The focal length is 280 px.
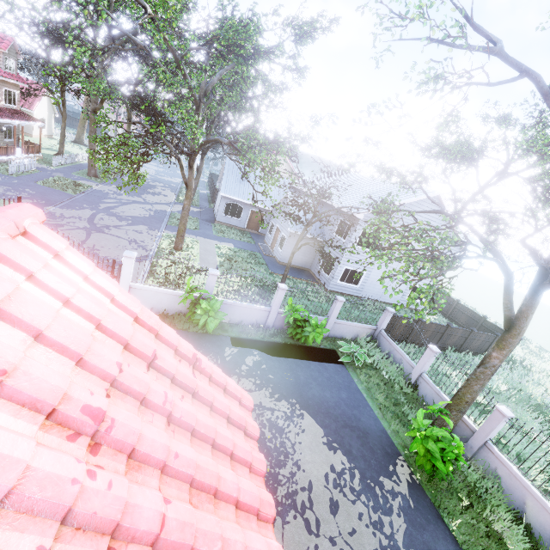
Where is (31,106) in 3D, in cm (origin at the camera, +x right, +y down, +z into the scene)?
(-3115, -2159, 3516)

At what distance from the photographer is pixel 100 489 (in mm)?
1949

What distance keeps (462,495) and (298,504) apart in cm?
589

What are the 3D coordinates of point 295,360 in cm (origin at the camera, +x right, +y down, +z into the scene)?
(91, 385, 1239)

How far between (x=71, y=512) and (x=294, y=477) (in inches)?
289

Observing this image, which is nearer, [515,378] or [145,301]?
[145,301]

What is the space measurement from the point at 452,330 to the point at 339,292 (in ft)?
25.2

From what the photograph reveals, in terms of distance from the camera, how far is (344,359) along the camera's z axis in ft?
43.7

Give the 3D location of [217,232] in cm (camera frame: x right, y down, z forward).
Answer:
(-540, -402, 2598)

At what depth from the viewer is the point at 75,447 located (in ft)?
6.73

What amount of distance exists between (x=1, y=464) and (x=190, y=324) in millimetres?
10783

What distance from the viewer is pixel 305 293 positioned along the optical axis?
19.3m

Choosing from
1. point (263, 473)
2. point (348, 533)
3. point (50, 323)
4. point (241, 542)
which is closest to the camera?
point (50, 323)

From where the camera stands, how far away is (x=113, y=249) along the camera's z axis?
1609cm

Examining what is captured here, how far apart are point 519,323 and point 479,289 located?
5264 cm

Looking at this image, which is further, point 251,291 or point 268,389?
point 251,291

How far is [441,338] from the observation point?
57.6 ft

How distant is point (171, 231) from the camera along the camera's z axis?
22.3m

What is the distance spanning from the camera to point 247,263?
21.1 meters

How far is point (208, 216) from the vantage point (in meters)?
29.3

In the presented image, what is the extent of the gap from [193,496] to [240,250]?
20.6 m

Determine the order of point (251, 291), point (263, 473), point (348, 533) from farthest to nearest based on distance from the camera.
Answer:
point (251, 291)
point (348, 533)
point (263, 473)

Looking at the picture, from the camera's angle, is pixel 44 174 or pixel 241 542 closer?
pixel 241 542
